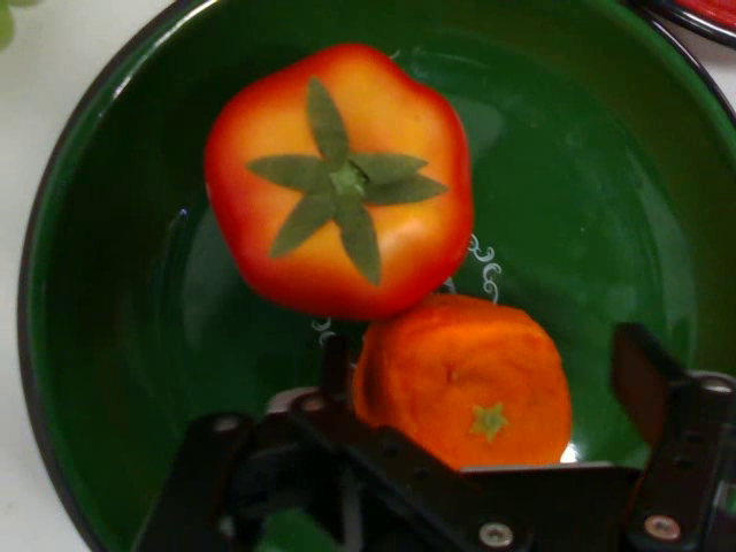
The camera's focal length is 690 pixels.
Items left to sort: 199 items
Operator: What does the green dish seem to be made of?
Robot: It looks like glossy enamelled metal.
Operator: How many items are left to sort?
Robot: There are 199 items left to sort.
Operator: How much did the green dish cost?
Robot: Can't tell from the photo.
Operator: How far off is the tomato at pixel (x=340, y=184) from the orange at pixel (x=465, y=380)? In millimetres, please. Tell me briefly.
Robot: Straight-line distance, the orange at pixel (x=465, y=380) to the tomato at pixel (x=340, y=184): 59mm.
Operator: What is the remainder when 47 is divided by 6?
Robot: The remainder is 5.
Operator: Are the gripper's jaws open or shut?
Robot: The gripper's jaws are open.
